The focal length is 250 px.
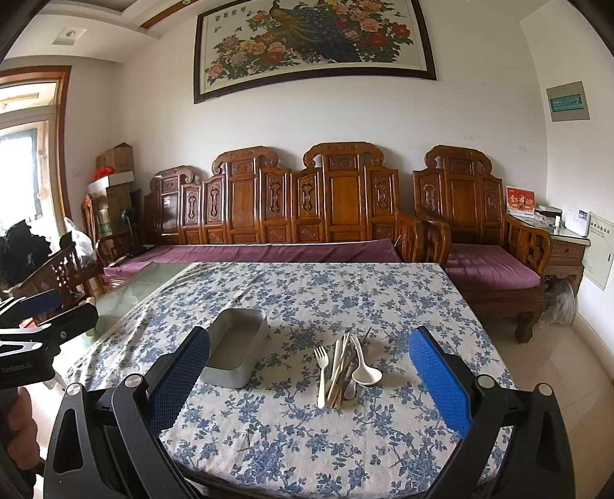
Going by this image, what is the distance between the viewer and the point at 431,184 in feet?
4.646

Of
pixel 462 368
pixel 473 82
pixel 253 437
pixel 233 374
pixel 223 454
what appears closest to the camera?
pixel 462 368

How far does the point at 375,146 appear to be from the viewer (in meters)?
1.447

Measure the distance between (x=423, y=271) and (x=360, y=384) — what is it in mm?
573

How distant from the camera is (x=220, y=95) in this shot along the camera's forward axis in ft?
5.018

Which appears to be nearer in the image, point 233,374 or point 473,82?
point 233,374

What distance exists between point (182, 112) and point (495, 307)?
2510 millimetres

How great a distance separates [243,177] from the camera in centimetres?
165.7

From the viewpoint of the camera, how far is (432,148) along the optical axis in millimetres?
1396

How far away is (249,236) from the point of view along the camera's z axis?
5.552ft

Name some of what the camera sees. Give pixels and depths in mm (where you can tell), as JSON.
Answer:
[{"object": "table", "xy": [295, 443], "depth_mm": 291}, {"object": "carved wooden sofa", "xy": [311, 208], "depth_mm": 1588}, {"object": "white wall", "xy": [351, 112], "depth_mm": 1443}, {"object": "bright doorway", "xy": [20, 160]}, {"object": "tin", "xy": [235, 357]}, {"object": "peacock painting", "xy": [315, 41]}]

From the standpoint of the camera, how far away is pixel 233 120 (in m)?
1.592

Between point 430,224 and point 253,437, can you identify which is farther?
point 430,224

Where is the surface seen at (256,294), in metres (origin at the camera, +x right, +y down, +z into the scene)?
(-0.161, 0.142, 0.765)

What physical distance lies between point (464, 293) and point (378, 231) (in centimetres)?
71.3

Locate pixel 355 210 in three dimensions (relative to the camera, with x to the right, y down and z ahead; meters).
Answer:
(0.309, -0.247, 1.531)

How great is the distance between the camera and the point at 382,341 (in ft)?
1.676

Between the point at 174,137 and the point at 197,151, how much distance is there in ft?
0.995
